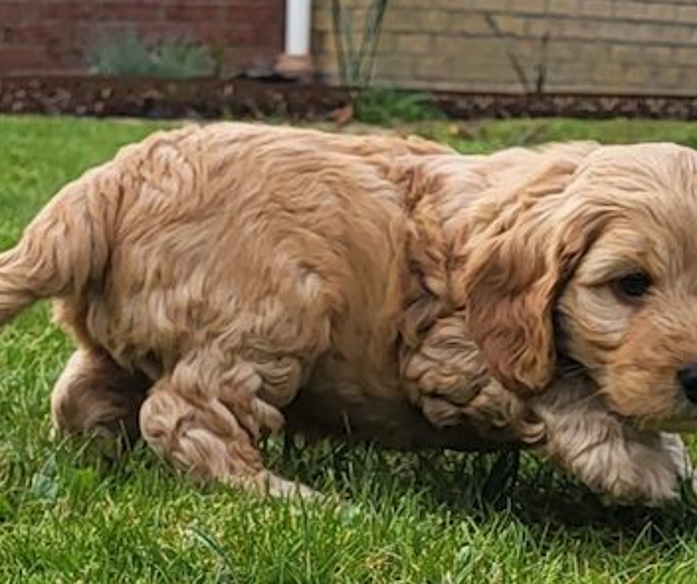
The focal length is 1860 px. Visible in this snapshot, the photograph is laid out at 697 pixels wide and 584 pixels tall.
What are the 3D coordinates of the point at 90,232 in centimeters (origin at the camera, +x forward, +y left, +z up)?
(304, 42, 10)

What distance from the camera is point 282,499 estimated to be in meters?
2.82

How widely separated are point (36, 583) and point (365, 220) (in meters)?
0.88

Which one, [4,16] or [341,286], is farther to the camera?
[4,16]

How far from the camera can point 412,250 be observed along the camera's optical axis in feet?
9.89

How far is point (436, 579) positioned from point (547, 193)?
2.18 ft

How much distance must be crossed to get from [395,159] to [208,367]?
1.70 ft

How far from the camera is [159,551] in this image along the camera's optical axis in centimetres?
256

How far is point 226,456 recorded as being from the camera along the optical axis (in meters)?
2.95

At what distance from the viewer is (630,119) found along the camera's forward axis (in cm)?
1134

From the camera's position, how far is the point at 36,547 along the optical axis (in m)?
2.59

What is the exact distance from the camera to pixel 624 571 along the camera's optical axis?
2.63m

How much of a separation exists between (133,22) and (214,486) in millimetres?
8738

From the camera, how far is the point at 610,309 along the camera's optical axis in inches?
107

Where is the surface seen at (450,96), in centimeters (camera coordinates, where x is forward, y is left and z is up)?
(1150, -63, 121)

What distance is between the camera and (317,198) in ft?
9.93

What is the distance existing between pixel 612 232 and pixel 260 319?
0.59m

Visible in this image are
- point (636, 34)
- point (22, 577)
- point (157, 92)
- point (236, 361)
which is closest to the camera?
point (22, 577)

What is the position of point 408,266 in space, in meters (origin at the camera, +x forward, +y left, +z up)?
(3.01, -0.10, 0.04)

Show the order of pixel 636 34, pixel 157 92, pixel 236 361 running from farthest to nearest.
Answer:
1. pixel 636 34
2. pixel 157 92
3. pixel 236 361

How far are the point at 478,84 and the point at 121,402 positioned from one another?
9.13 meters

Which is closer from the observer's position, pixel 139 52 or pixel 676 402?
pixel 676 402
